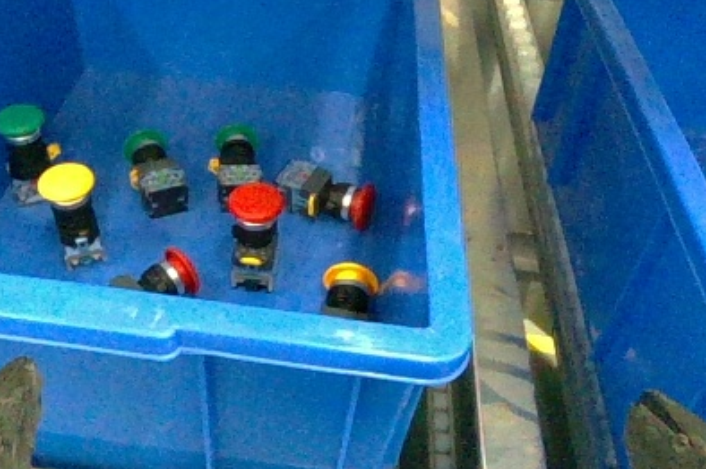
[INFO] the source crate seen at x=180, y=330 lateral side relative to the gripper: left
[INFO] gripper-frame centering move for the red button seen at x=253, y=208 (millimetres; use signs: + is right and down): [-17, 167]
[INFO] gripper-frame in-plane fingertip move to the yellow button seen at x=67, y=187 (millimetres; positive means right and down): [-149, 154]
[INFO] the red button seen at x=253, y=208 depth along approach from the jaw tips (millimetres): 374
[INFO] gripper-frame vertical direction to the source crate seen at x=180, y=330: down
